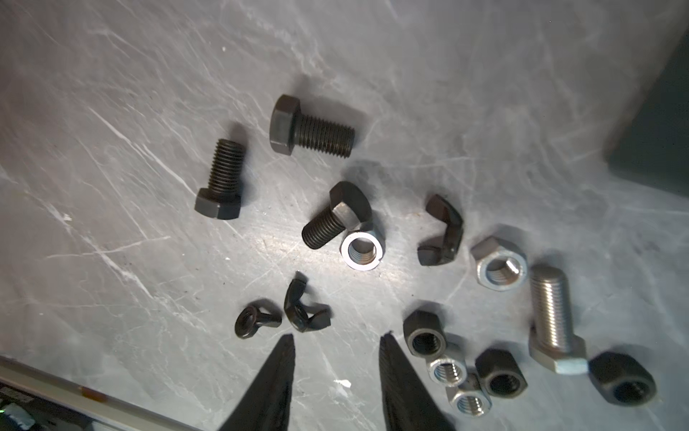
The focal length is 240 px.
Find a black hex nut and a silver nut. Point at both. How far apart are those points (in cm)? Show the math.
Black hex nut: at (498, 371), depth ≈ 14.5 cm
Silver nut: at (498, 258), depth ≈ 13.5 cm
Offset in the image plane ≈ 6.6 cm
Depth offset = 14.5 − 13.5 = 1.0 cm
Straight-line distance = √(offset in the image plane² + depth offset²) = √(6.6² + 1.0²) = 6.7 cm
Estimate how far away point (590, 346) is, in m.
0.14
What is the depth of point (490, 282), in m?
0.13
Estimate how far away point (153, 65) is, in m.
0.14
